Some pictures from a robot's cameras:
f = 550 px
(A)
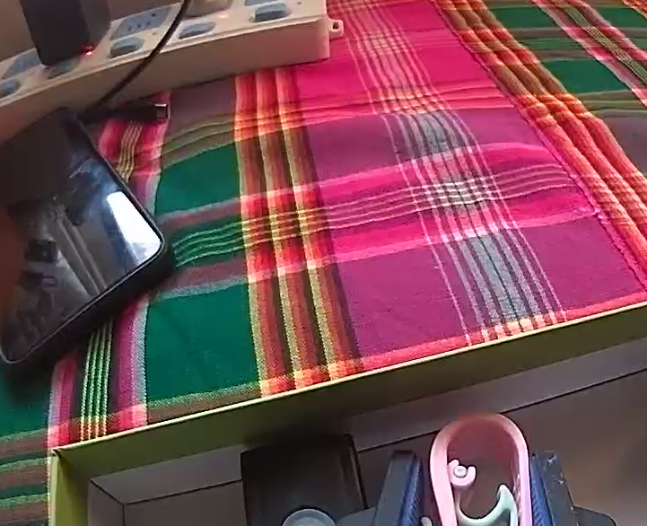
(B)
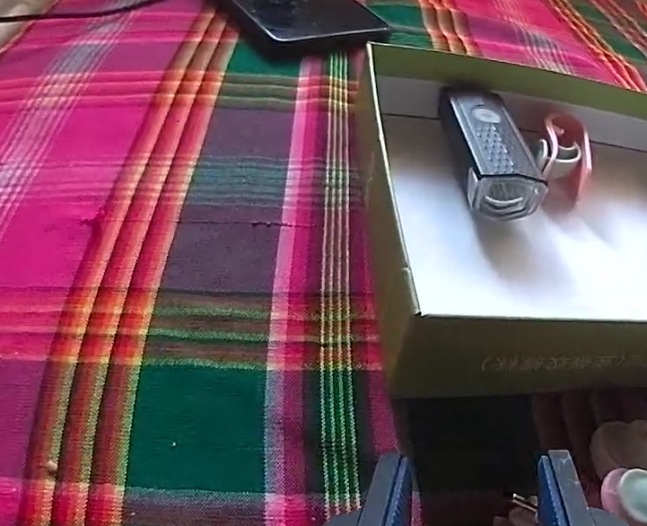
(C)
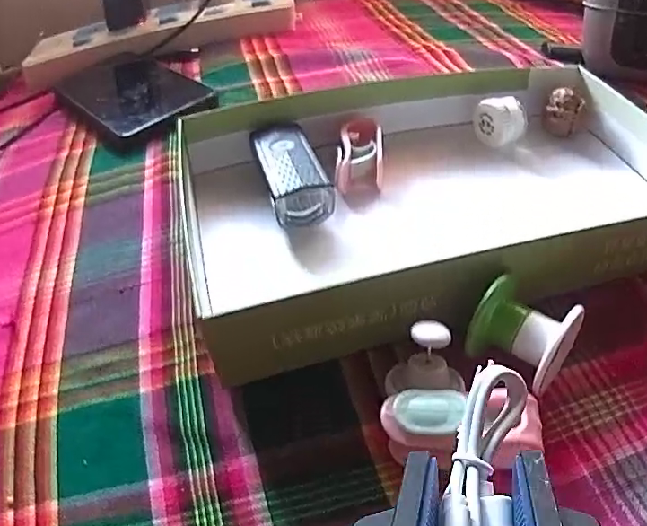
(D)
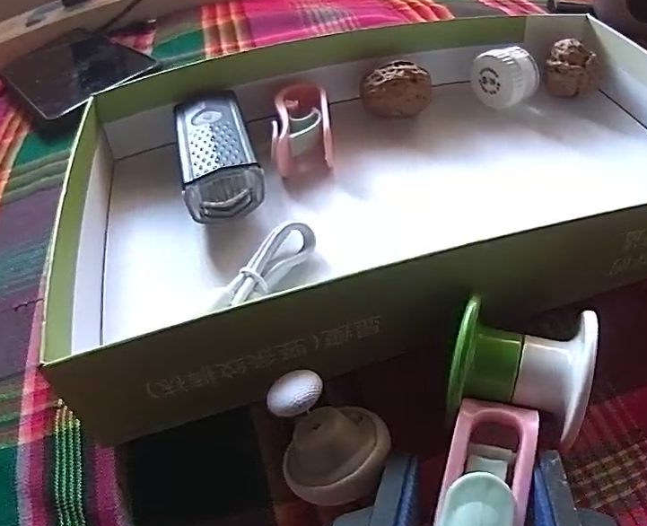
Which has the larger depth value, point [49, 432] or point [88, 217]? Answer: Point [88, 217].
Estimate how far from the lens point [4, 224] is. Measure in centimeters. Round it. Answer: 22 centimeters.
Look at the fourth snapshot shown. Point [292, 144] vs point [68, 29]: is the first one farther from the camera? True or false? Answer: False.
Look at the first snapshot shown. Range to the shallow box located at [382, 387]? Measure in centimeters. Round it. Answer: 12 centimeters.
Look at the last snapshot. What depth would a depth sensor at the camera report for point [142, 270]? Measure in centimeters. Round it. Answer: 18 centimeters.
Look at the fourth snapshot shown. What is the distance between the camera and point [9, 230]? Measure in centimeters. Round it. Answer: 22 centimeters.
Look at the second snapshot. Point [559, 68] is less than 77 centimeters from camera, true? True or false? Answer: True.
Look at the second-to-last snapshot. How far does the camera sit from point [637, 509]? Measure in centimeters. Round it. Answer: 14 centimeters.
